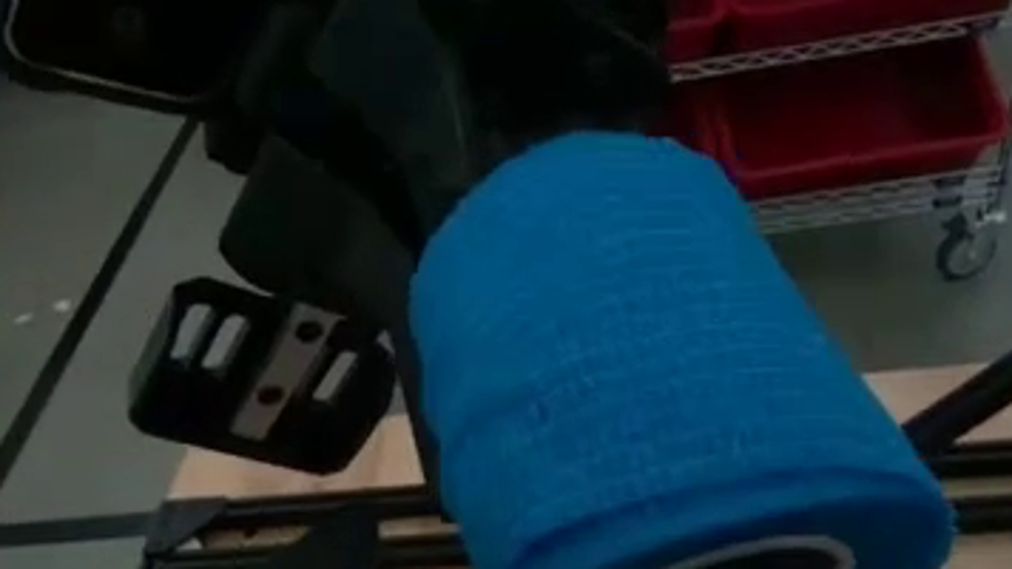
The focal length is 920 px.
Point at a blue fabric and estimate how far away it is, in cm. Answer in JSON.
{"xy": [660, 422], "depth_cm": 8.1}
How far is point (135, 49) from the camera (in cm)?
16.9
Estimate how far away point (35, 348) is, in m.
2.471
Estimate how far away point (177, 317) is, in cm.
20.0
